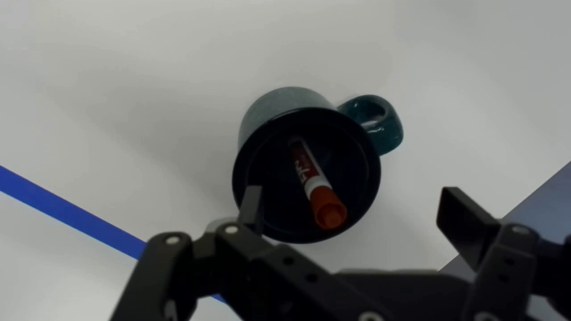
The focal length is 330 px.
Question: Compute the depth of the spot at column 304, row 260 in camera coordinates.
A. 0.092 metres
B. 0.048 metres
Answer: A

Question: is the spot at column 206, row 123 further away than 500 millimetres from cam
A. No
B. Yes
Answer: A

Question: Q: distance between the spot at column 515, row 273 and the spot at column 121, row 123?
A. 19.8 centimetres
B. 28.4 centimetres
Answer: B

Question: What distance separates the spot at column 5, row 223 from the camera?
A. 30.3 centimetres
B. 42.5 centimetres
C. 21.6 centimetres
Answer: A

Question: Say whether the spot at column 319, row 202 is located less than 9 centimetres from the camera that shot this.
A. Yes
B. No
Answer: B

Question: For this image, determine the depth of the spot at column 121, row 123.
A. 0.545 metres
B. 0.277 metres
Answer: B

